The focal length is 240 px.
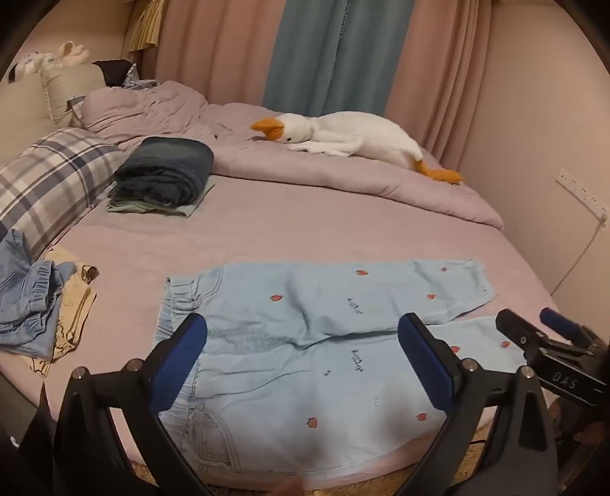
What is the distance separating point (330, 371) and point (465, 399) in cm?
23.4

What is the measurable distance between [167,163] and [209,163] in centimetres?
13.5

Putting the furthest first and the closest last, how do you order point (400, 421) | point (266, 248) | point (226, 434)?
point (266, 248), point (400, 421), point (226, 434)

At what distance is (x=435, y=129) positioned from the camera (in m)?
1.33

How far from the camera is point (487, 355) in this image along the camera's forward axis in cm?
30.0

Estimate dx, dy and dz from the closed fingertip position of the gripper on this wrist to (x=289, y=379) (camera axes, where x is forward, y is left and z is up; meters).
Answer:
(0.104, 0.018, -0.111)

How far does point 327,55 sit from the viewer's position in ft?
3.35

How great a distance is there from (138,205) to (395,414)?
59.9cm

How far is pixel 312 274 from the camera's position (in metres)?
0.37

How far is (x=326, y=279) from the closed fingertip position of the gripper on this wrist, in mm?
232

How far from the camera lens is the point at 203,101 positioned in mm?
1002

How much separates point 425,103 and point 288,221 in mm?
1472

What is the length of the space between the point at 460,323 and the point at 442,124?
1.61 metres

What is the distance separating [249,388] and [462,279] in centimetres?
51.2

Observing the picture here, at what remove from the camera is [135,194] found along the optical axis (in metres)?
0.41

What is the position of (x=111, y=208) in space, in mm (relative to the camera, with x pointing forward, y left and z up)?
(407, 455, 96)

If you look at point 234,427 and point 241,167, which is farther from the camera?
point 241,167

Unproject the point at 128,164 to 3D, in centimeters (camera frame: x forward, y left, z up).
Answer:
(37.0, 37.8, 18.1)

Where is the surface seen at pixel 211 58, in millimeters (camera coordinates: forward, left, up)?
(992, 578, 1166)

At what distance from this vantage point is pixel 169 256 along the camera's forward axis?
35.4 cm

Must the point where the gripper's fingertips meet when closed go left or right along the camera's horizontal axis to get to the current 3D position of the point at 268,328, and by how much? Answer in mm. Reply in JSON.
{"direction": "left", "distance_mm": 44}

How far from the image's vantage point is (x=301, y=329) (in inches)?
11.01

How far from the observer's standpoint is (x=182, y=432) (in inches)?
6.10

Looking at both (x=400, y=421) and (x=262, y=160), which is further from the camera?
(x=262, y=160)

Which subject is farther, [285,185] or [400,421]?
[285,185]

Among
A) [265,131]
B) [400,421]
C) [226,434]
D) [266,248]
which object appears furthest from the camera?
[265,131]

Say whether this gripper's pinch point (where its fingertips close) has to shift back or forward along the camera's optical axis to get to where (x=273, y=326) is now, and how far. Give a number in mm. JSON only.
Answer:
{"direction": "forward", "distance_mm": 144}
